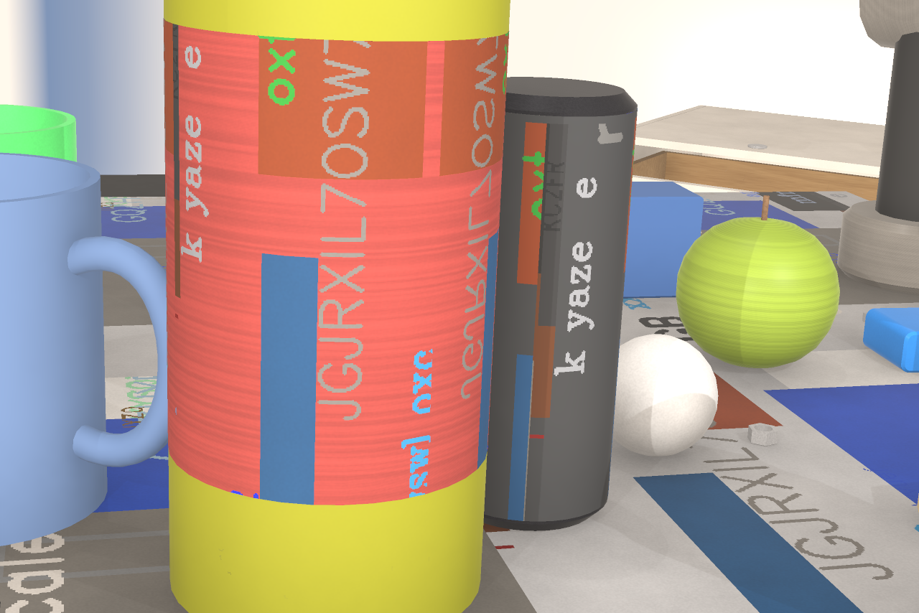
- the mug at (63, 347)–the ball at (663, 395) distance (centimeters): 19.7
- more distant of the can at (558, 300) / the ball at (663, 395): ball
- distance from camera to the nut at (762, 434) (centimeters): 53.7
- Distance (the nut at (762, 434), the can at (558, 300)) (centimeters): 14.0
